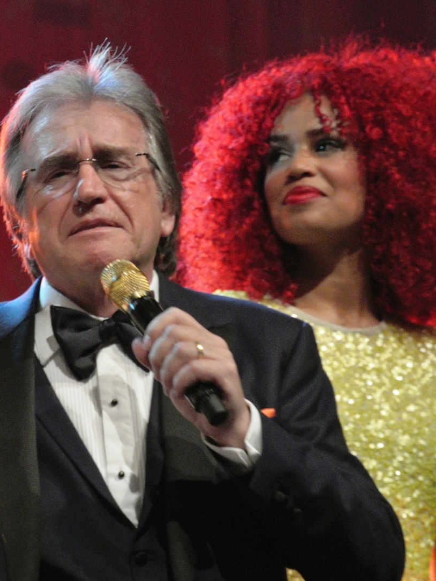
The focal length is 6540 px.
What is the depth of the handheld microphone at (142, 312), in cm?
720.0
